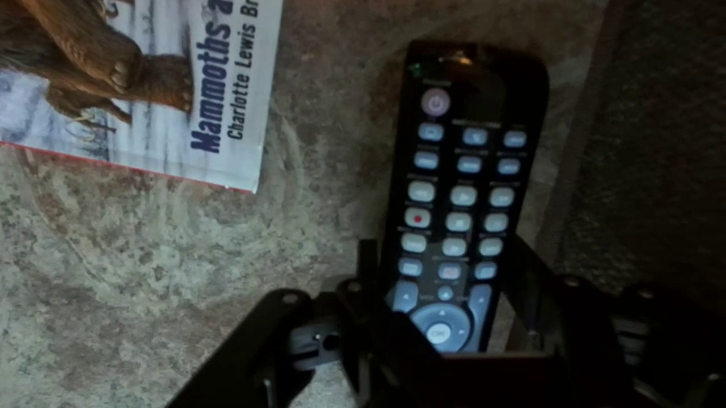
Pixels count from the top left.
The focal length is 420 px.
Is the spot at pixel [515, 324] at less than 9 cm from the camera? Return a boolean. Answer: False
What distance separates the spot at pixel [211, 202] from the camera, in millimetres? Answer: The spot at pixel [211, 202] sits about 168 mm away.
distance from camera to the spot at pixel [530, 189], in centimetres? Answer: Roughly 17.2 cm.
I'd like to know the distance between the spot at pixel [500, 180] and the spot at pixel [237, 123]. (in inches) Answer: It's about 3.8 in.
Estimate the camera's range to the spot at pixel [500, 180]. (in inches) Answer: About 5.5 in.
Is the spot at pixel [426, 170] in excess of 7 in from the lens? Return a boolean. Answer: False
